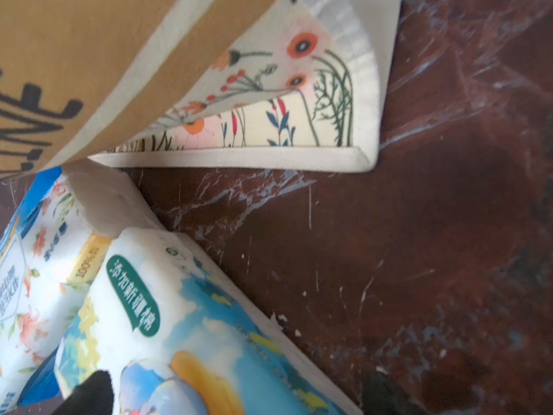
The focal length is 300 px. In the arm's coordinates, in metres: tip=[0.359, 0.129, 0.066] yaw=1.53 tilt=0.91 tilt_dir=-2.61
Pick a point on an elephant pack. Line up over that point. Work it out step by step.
Elephant pack: at (210, 360)
Going straight down, the gripper lands at: (236, 383)
Offset right in the image ≈ -0.009 m
Offset up in the image ≈ 0.006 m
Image right, in the arm's axes = (cos(yaw), sin(yaw)) = (cos(1.53), sin(1.53)) = (0.041, 0.999)
Image up, in the arm's axes = (-sin(yaw), cos(yaw)) = (-0.999, 0.041)
Move = offset right × image right + offset up × image up = -0.009 × (0.041, 0.999) + 0.006 × (-0.999, 0.041) = (-0.006, -0.009) m
Goal = tip + move = (0.359, 0.129) + (-0.006, -0.009) = (0.353, 0.120) m
Length of the move = √((-0.006)² + (-0.009)²) = 0.011 m
Lined up to begin with (within 0.02 m)? 0.011 < 0.02, so yes
